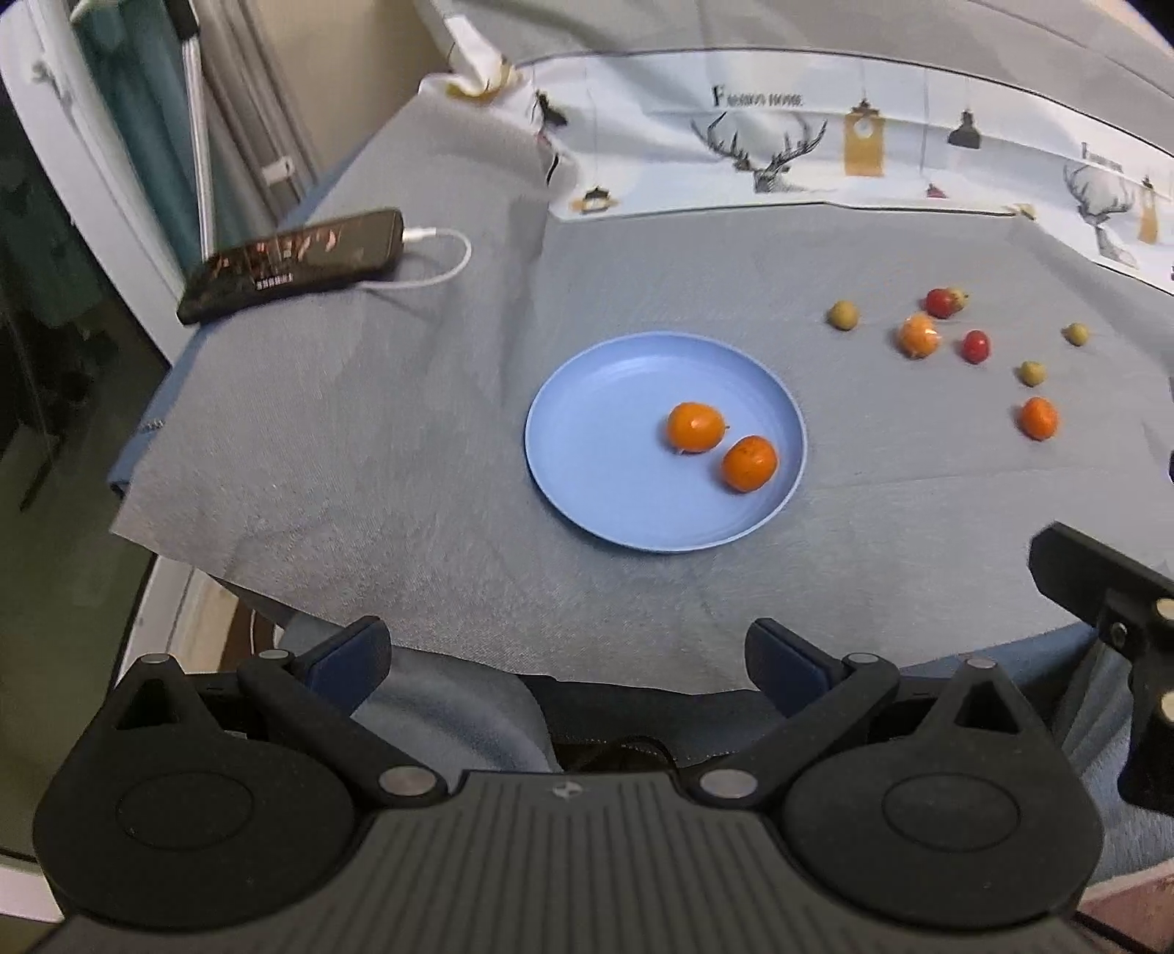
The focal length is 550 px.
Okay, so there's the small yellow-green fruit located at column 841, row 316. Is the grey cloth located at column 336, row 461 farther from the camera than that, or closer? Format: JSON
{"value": "closer"}
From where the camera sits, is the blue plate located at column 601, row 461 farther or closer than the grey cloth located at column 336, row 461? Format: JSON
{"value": "farther"}
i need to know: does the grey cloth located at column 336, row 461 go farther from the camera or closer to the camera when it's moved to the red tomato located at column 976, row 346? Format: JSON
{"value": "farther"}
